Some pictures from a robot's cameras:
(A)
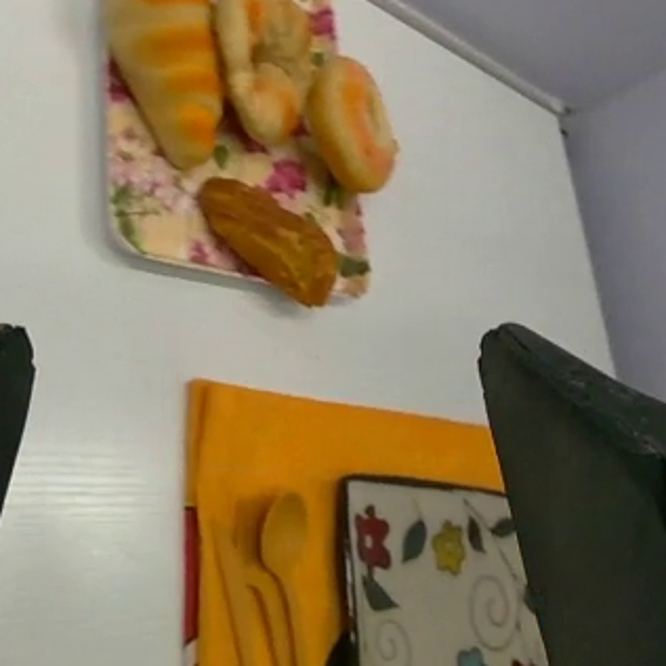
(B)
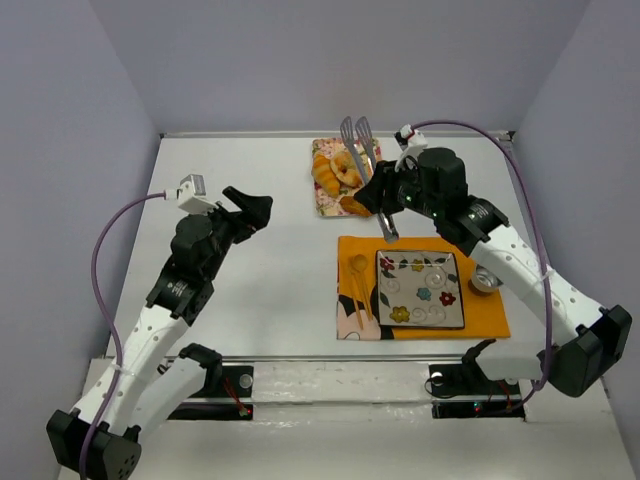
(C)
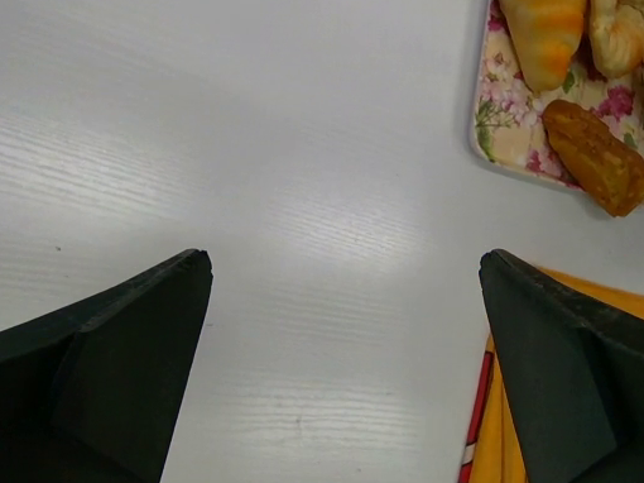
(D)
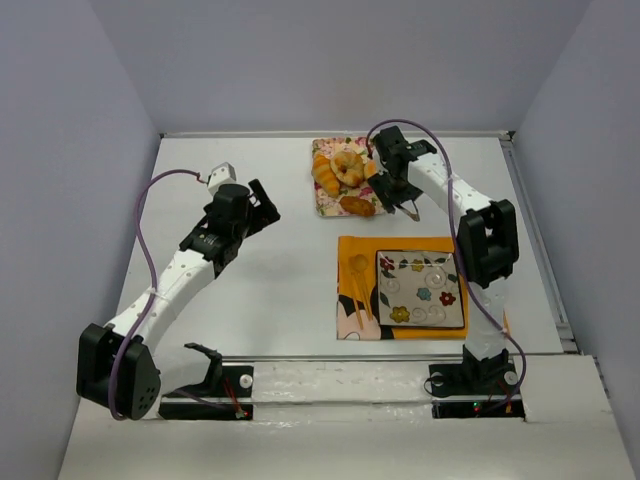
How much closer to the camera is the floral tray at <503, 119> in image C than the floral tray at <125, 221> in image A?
9.7 cm
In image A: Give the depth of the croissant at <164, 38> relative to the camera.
47.3 cm
